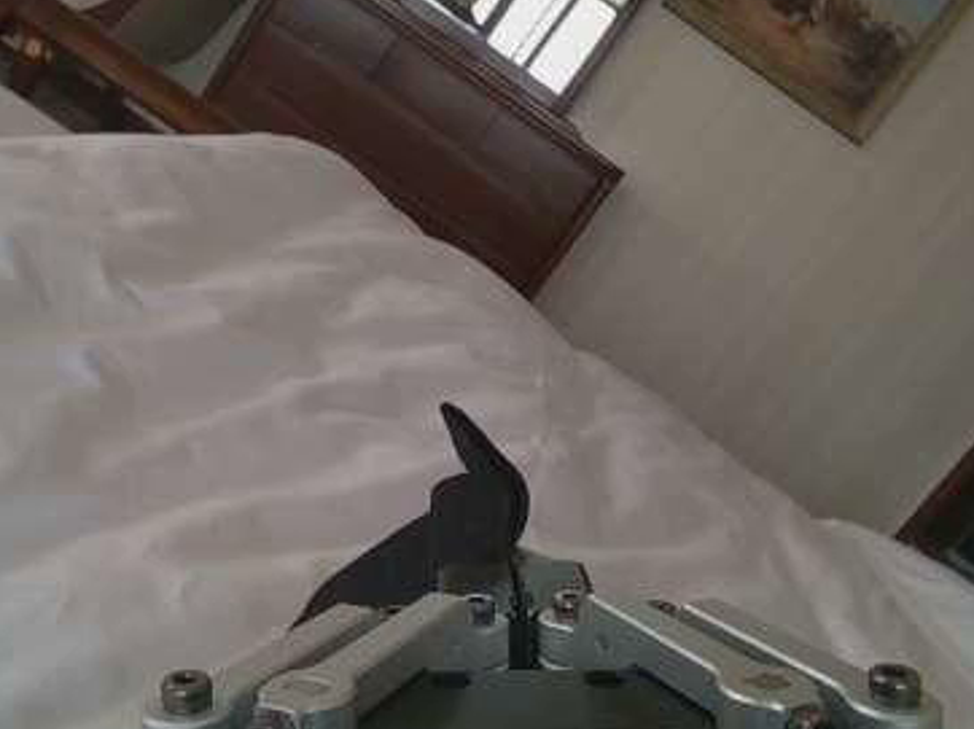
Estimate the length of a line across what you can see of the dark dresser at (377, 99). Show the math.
Physical size ≈ 112.5 cm
Opposite edges: (249, 25), (587, 220)
Size in the image = √((587 − 249)² + (220 − 25)²) = 390 px
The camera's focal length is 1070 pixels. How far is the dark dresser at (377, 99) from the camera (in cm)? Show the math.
Distance from the camera = focal length × physical size / size in the image = 1070 × 112.5 / 390 = 308.7 cm
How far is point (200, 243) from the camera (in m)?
0.84
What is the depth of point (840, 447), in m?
3.65
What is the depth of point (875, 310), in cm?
354.6
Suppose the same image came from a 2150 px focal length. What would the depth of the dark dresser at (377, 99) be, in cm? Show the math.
Distance from the camera = focal length × physical size / size in the image = 2150 × 112.5 / 390 = 620.2 cm
